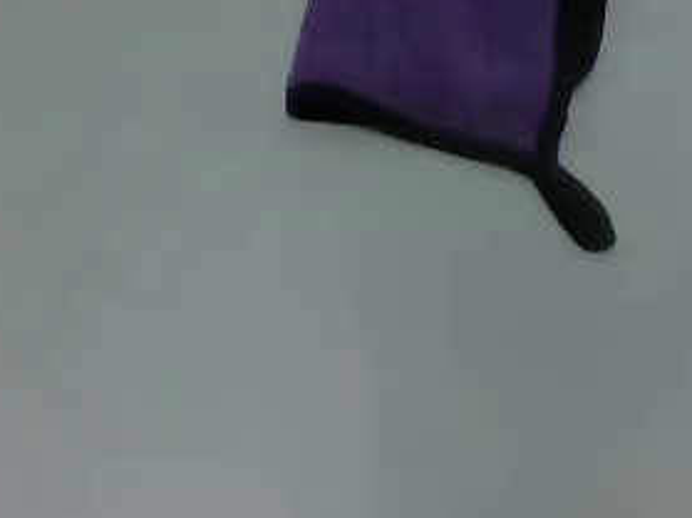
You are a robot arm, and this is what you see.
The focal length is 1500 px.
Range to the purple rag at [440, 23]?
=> Approx. 58.3 cm.
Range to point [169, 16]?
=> Approx. 60.9 cm.
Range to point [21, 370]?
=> Approx. 52.8 cm.
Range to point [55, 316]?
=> Approx. 53.9 cm.
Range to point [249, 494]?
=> Approx. 50.7 cm.
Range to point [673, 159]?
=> Approx. 57.9 cm.
